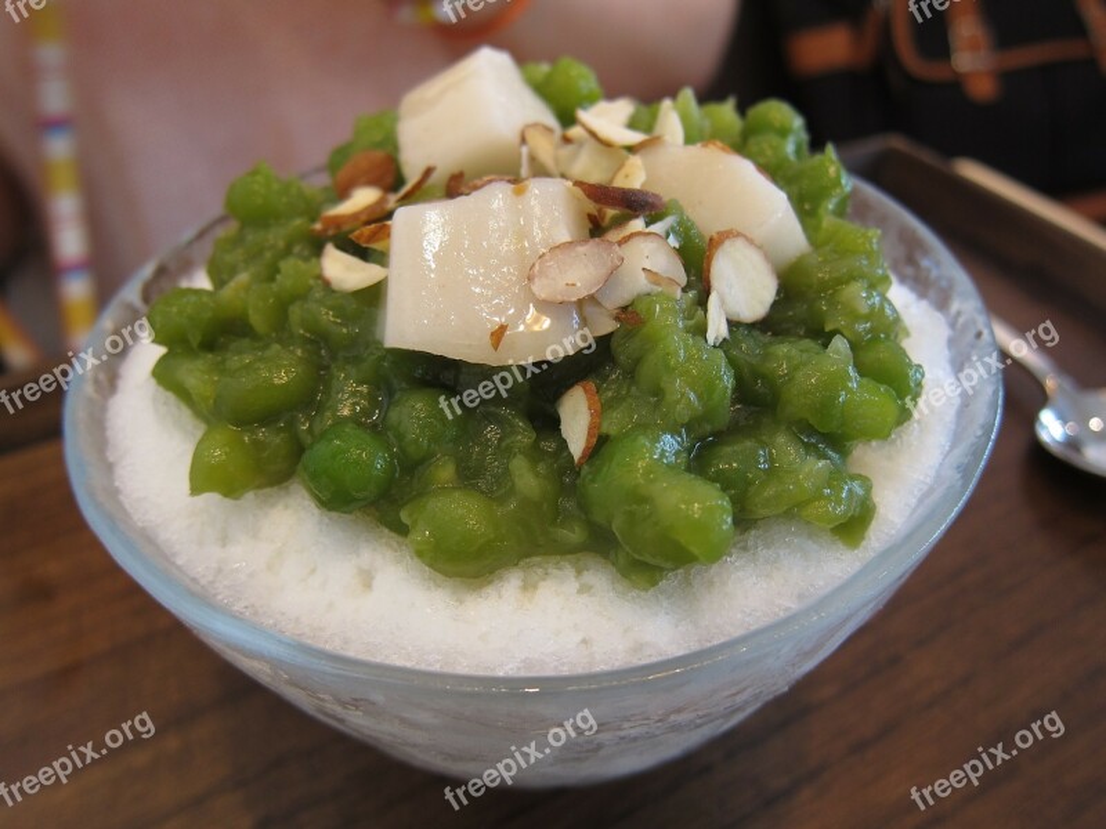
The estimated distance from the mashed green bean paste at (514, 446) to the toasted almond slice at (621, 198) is 4.0 cm.
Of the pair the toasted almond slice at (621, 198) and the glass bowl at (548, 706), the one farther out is the toasted almond slice.
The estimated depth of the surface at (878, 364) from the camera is 18.4 cm.
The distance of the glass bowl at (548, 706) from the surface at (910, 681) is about 8.7 cm.
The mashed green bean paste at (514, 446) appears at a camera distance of 17.8 cm.
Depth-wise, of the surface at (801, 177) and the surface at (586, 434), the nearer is the surface at (586, 434).
